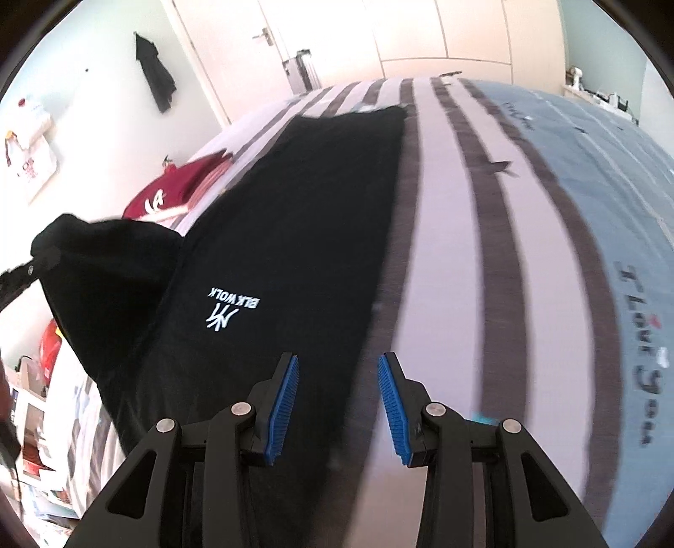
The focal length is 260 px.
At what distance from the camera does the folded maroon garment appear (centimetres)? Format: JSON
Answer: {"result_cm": 40}
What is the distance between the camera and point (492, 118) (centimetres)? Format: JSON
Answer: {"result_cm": 35}
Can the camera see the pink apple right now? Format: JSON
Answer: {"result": false}
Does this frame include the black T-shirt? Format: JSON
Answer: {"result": true}
